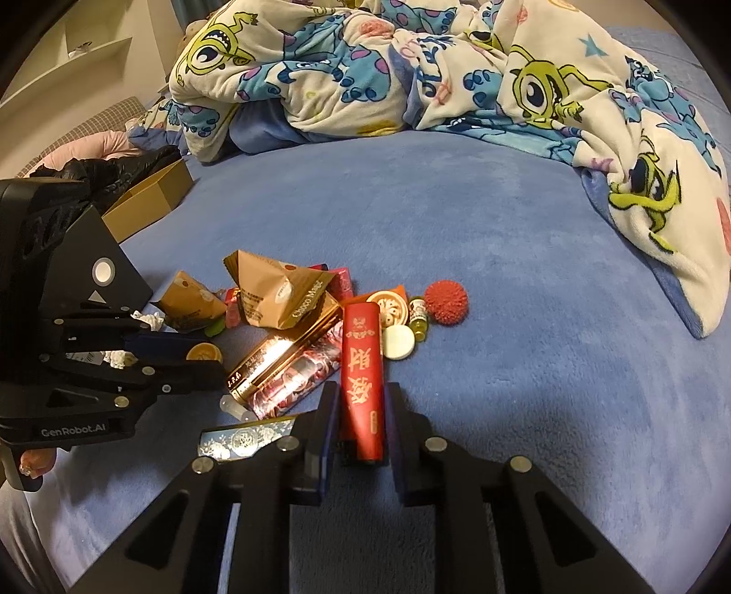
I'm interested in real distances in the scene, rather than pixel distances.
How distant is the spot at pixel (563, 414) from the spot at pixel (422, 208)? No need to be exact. 20 cm
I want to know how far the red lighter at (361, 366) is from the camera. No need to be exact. 12 cm
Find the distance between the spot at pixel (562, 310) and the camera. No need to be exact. 13 cm
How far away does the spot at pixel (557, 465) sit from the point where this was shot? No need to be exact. 8 cm
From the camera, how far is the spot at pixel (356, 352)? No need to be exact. 13 cm
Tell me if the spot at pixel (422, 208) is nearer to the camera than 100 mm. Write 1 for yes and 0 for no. 0
